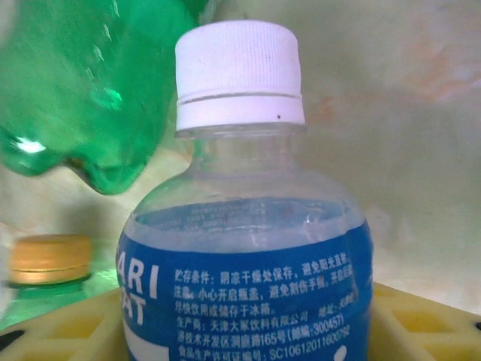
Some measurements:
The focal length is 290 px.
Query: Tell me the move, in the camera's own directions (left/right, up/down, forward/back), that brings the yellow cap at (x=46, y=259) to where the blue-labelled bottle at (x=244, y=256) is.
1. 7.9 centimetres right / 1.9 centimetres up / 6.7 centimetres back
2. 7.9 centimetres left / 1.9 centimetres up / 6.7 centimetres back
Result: 1
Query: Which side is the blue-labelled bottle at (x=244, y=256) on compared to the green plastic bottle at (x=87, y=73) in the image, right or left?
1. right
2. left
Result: 1
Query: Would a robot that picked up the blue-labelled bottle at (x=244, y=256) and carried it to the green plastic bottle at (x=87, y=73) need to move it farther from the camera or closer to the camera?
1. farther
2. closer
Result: 1
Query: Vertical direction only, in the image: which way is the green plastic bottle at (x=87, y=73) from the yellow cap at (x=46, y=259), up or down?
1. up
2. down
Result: 1
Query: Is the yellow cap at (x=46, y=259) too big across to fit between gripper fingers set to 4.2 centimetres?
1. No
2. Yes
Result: 1
